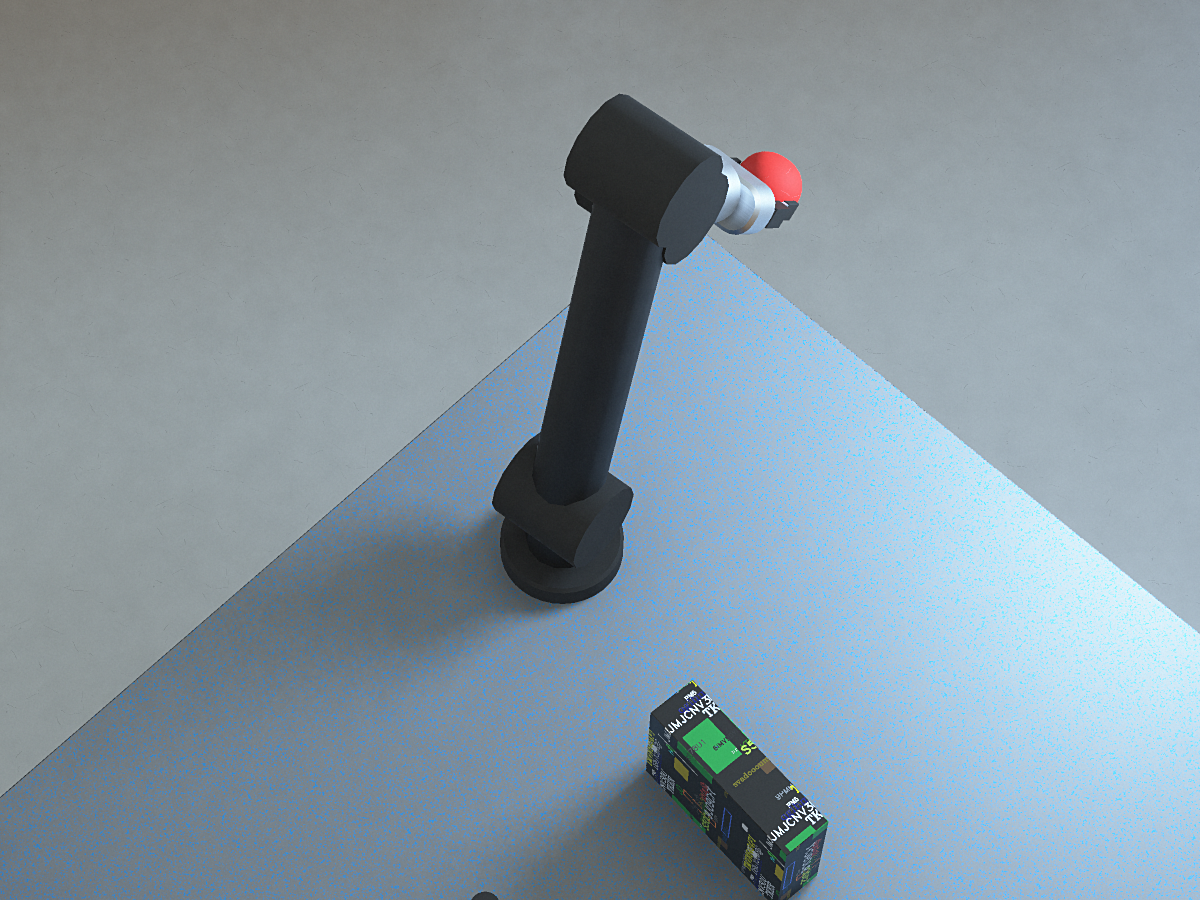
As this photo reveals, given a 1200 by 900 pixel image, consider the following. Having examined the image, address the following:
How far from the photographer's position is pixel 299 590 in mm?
3612

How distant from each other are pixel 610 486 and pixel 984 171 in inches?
67.16

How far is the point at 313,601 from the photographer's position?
11.829 ft

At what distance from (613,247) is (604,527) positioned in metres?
0.457

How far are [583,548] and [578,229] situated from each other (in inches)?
59.69

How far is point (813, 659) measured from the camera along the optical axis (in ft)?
11.754

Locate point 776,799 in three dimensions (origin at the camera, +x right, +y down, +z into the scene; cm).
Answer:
(18.6, 36.8, 333.1)

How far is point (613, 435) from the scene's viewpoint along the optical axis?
3411 millimetres

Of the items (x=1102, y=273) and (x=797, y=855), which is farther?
(x=1102, y=273)

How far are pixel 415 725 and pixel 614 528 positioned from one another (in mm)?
313

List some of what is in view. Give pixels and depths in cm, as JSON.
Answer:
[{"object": "box", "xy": [735, 793], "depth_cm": 333.3}]

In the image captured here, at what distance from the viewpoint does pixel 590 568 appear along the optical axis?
3.594 m

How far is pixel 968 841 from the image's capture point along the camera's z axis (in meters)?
3.478

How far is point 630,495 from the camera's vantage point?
3.530 m

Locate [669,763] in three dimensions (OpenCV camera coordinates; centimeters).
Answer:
(7.5, 34.0, 342.9)

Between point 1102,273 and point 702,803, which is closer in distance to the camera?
point 702,803

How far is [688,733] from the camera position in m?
3.366

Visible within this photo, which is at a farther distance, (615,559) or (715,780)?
(615,559)
